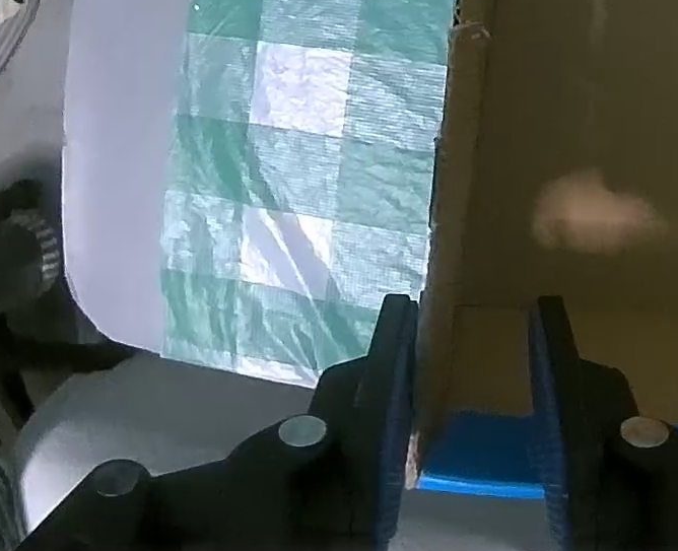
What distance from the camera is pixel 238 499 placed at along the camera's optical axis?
7.5 cm

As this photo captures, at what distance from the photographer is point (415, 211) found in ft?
0.69

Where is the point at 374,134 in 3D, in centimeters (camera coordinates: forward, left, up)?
(20.6, -1.1, 4.7)

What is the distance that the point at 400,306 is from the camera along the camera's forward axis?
0.376 feet

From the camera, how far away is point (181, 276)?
0.785 ft

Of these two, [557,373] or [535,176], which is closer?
[557,373]

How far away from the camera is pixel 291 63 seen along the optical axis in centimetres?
20.7

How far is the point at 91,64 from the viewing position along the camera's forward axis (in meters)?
0.23

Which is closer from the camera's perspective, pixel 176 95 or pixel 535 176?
pixel 535 176

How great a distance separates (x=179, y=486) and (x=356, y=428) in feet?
0.09

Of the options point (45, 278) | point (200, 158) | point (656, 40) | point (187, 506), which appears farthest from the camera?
point (45, 278)

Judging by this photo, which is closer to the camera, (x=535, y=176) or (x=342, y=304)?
(x=535, y=176)

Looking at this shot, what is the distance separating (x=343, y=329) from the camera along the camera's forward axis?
22.7cm

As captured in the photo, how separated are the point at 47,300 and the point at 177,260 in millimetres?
967

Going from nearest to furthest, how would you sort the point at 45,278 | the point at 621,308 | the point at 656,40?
the point at 656,40 → the point at 621,308 → the point at 45,278

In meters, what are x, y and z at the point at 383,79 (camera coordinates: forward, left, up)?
(0.200, -0.014, 0.065)

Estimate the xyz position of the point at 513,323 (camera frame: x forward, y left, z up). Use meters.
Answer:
(0.195, -0.055, -0.016)

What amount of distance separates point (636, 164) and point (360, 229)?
97mm

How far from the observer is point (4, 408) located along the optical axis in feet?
3.45

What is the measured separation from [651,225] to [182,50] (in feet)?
0.59

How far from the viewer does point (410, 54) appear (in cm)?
19.6
